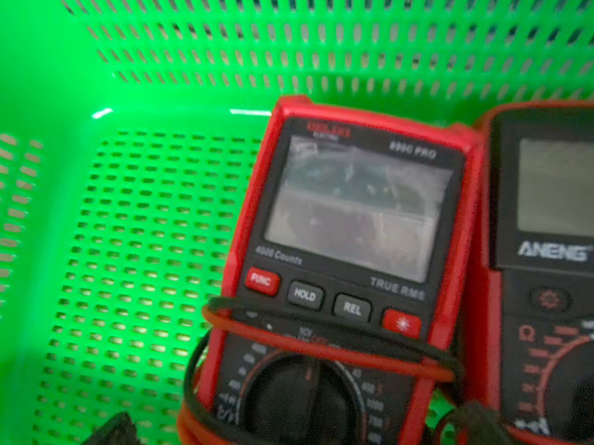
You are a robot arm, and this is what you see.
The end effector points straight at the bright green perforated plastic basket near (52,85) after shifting 131 millimeters to the left and 77 millimeters up.
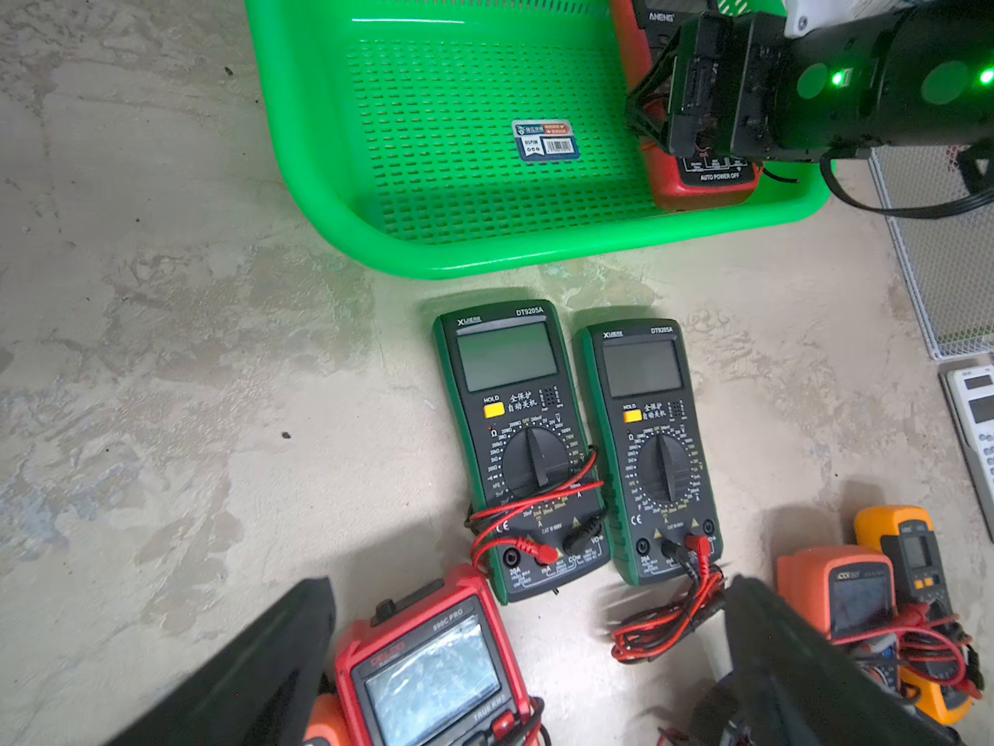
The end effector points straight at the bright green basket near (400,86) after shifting 100 millimeters to the left and 120 millimeters up.
